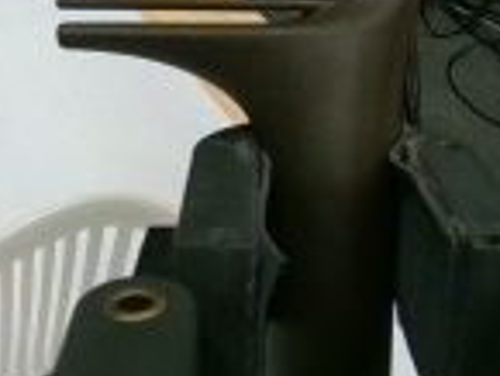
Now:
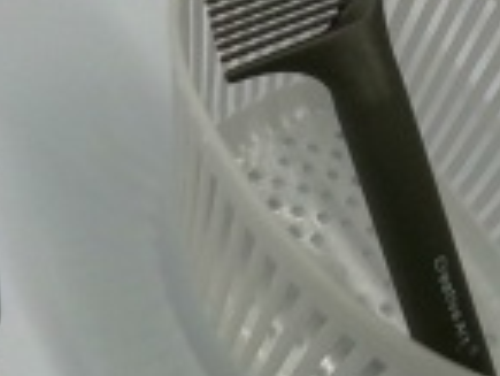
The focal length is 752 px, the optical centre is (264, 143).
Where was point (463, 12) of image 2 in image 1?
hidden
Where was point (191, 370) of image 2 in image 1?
out of view
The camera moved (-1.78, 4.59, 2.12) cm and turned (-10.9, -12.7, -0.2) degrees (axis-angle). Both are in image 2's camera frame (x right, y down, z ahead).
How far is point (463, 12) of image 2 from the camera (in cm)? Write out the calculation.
Match in image 1: hidden, so can't triangulate
Estimated depth ~ 20.3 cm
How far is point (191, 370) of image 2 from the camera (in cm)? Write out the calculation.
Match in image 1: out of view, so can't triangulate
Estimated depth ~ 21.1 cm
